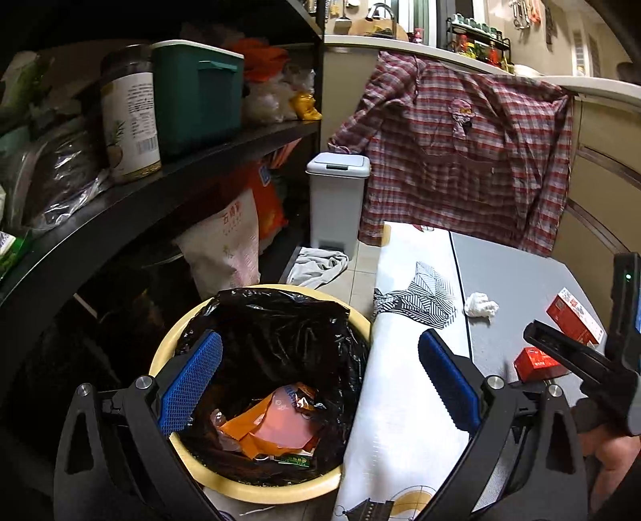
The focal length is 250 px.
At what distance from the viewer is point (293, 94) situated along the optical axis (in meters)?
0.76

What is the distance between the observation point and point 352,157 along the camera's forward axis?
0.82 metres

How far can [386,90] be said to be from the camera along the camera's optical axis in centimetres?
70.2

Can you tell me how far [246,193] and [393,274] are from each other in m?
0.39

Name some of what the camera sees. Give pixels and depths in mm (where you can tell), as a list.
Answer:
- black bag (280, 332): 343 mm
- yellow trash bin (256, 491)
- plaid shirt (460, 152): 739 mm
- tabletop (517, 281): 339 mm
- small white lidded bin (338, 200): 782 mm
- crumpled white tissue (480, 304): 260 mm

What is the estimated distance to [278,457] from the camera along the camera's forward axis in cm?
31.9

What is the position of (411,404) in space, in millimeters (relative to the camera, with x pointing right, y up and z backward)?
(81, -129, -184)

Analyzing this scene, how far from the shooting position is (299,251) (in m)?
0.88

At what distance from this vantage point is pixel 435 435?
15.7cm

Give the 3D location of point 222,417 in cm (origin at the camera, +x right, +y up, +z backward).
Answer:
(-16.7, -26.4, -33.2)

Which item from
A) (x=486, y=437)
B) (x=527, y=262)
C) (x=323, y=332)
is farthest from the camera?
(x=527, y=262)

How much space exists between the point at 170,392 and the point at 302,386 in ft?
1.31

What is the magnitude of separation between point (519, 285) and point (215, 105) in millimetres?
577

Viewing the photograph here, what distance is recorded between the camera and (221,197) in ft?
1.48

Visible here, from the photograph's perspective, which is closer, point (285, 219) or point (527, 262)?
point (527, 262)

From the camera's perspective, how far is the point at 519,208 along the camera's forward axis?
1.925 feet

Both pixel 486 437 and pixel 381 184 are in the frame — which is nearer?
pixel 486 437

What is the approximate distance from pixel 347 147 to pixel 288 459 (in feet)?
3.11
